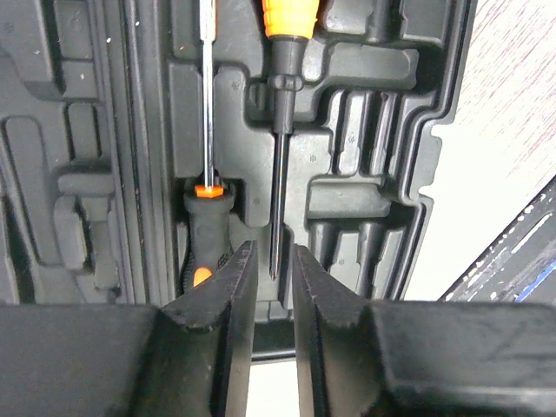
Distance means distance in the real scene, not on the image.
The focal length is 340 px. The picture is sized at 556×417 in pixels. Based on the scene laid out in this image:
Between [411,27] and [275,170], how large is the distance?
0.093 meters

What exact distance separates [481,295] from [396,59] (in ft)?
0.664

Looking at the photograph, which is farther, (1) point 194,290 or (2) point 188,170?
(2) point 188,170

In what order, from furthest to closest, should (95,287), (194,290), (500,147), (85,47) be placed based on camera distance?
(500,147)
(95,287)
(85,47)
(194,290)

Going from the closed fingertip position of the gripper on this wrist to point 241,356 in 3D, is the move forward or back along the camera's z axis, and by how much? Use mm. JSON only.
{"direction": "back", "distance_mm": 61}

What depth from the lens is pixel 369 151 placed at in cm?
18.1

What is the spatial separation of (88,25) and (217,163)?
76 millimetres

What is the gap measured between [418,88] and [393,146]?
3.5 centimetres

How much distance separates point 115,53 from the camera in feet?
0.445

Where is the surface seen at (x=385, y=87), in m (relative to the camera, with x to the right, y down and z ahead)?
(0.057, -0.065, 0.182)

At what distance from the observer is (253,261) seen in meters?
0.126

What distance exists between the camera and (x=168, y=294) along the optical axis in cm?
17.9

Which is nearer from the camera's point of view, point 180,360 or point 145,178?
point 180,360

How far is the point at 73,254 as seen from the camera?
6.56 inches

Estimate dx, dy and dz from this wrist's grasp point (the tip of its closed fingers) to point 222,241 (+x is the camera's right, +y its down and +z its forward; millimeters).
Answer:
(-26, 0, 28)

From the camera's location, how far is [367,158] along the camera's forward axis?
0.603 ft

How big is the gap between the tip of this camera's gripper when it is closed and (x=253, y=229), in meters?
0.042

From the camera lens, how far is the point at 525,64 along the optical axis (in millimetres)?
206

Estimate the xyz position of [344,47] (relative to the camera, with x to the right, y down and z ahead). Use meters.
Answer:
(0.033, -0.081, 0.170)

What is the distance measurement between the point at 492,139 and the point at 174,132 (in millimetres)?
199

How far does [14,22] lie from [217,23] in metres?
0.077

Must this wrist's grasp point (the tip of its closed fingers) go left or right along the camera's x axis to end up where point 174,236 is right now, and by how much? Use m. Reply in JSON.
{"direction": "left", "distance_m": 0.049}

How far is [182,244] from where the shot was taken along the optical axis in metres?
0.176

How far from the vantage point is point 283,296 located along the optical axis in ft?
0.666

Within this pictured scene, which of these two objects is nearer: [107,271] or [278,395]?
[107,271]

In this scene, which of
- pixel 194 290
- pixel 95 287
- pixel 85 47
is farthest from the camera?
pixel 95 287

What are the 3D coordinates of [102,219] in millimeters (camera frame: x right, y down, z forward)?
(-88, 5, 169)
